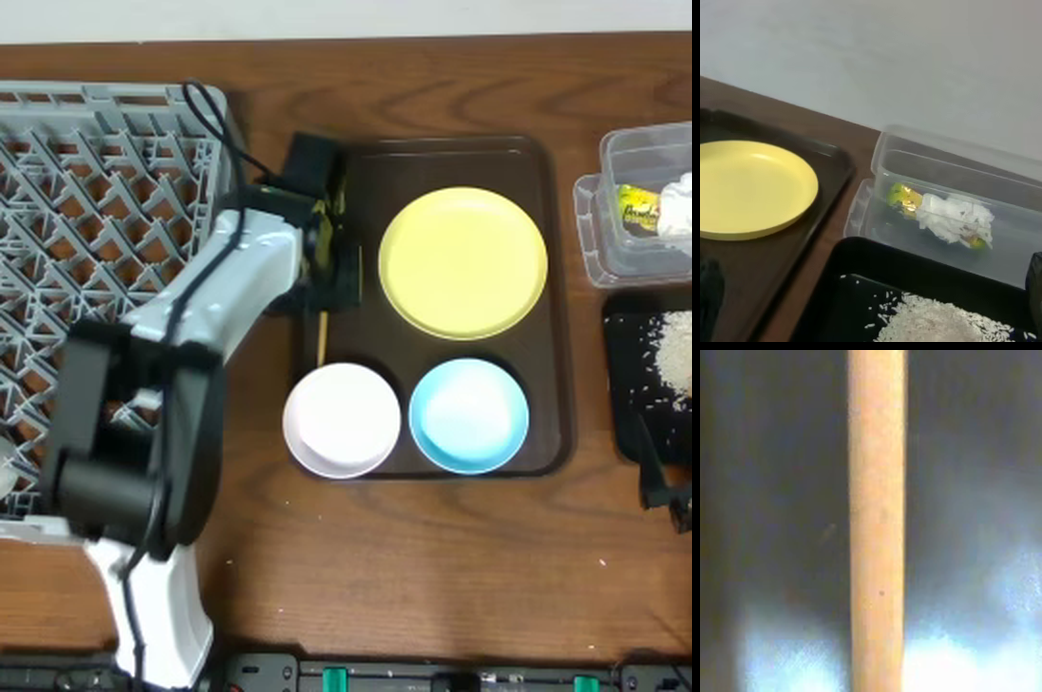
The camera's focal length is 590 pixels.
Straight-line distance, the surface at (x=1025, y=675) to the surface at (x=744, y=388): 7.7 centimeters.
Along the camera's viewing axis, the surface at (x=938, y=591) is 11.3 centimeters out.
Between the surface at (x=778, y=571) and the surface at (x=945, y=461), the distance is 3.7 centimeters.
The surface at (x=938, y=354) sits 10.5 centimeters from the camera.
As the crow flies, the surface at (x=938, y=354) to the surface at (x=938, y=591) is 4.3 centimeters.
